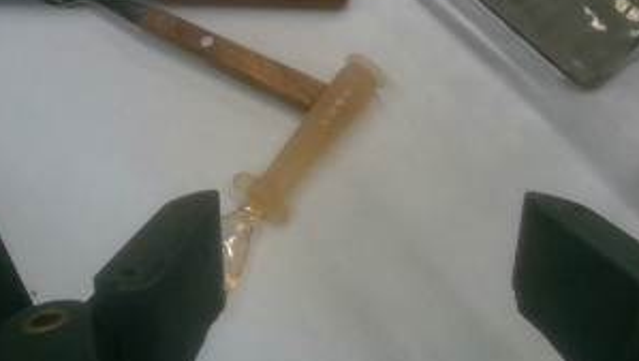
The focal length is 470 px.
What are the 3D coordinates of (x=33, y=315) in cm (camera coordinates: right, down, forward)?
(-4.1, 1.9, 6.7)

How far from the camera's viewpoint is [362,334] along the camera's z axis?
0.175 m

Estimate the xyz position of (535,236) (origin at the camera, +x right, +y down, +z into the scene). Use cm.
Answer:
(4.3, 1.1, 9.1)

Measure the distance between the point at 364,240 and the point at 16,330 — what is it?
0.139 metres

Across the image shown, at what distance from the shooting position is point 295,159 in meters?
0.191

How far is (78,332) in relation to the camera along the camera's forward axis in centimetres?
6.3

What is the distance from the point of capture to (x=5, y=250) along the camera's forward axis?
19.8cm

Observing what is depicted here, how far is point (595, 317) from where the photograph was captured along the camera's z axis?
7.4 centimetres

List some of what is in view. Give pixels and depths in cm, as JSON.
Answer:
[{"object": "amber utensil", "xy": [313, 133], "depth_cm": 19.3}]

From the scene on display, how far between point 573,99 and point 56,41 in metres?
0.252

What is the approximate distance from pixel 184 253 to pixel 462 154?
15.2cm

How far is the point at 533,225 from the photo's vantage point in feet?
0.300

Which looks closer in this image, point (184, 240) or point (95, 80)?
point (184, 240)

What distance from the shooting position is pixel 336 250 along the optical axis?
188 mm

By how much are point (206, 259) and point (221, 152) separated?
0.409 ft

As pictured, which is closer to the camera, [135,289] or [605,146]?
[135,289]

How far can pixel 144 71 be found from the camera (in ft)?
0.741

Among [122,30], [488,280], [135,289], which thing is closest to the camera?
[135,289]
